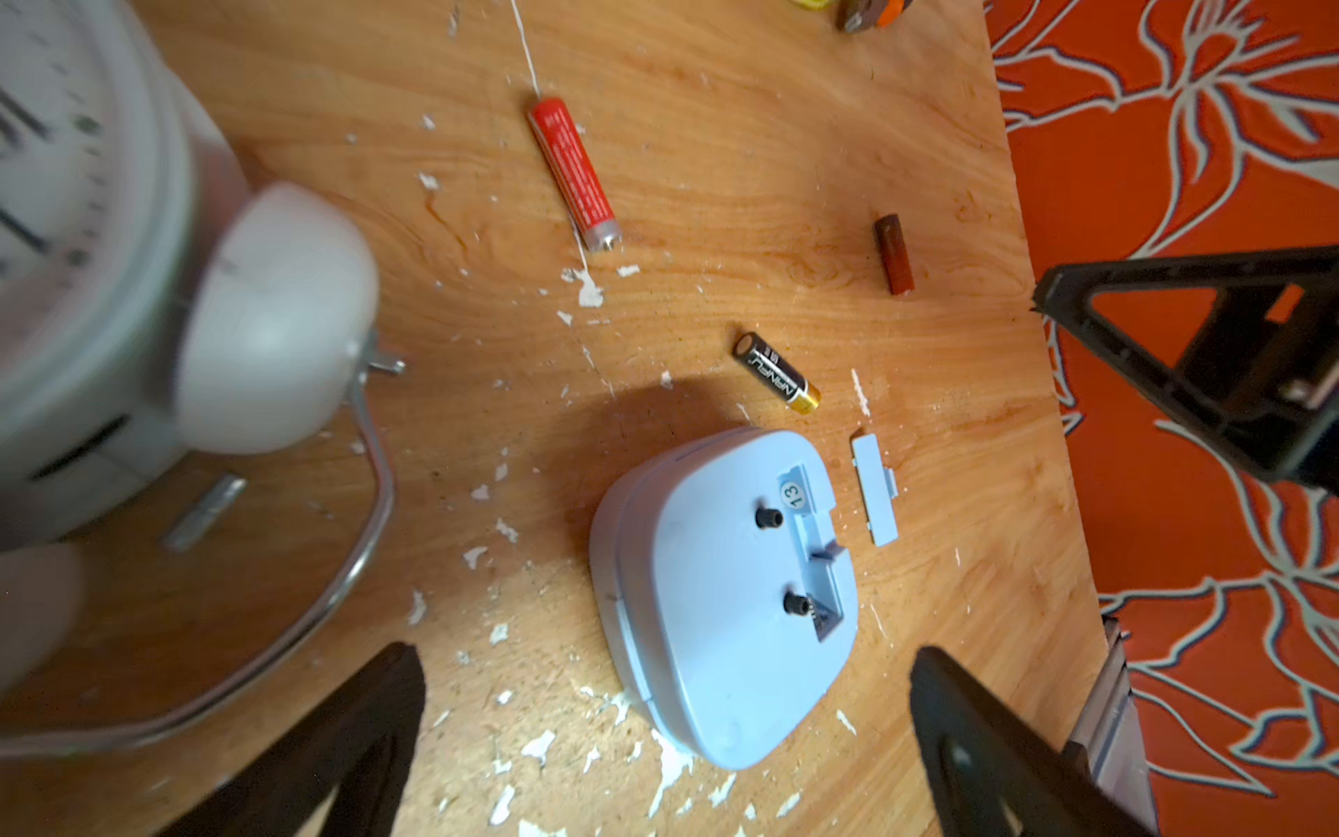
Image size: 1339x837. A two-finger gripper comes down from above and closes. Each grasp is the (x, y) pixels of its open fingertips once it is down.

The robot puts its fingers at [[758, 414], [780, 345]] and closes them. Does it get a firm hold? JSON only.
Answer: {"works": true}

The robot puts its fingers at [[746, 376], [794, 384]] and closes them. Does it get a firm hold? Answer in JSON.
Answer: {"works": false, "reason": "too_narrow"}

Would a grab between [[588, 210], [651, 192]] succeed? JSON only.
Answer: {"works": false, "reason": "finger_hits_object"}

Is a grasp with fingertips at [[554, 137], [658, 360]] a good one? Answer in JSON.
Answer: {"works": false, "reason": "finger_hits_object"}

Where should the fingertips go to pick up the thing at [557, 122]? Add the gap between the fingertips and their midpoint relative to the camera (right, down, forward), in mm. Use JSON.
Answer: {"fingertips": [[531, 195], [605, 178]], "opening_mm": 33, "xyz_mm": [-39, -74, 170]}

